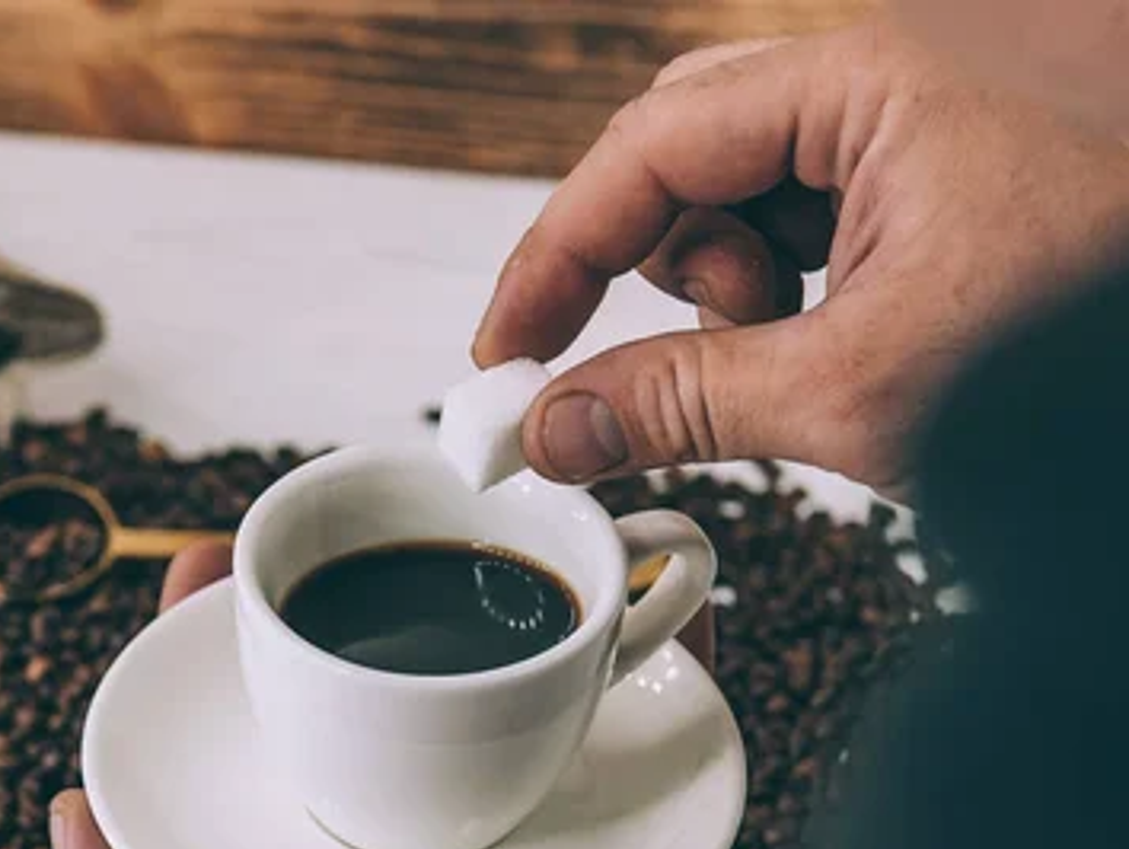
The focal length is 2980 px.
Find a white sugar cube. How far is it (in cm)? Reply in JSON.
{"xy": [489, 422], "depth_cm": 52.8}
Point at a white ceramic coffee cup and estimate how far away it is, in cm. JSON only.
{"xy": [464, 719], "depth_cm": 52.1}
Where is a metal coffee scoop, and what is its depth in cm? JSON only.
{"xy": [113, 537], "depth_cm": 74.3}
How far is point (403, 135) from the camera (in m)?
0.958
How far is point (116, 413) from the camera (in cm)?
81.9
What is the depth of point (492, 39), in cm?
92.6
